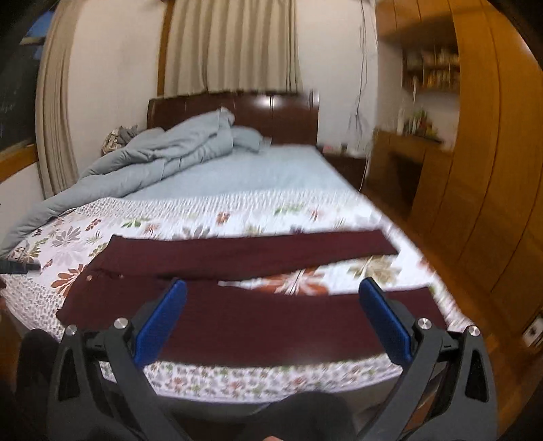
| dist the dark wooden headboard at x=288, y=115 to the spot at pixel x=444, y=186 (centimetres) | 152.8 |
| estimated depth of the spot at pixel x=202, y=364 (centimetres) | 27.2 |
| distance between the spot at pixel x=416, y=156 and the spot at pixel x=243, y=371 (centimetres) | 186.5 |
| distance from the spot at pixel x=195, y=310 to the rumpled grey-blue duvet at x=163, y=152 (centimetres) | 113.3 |
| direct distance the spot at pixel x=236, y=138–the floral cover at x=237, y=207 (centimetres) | 98.3 |
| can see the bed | yes |
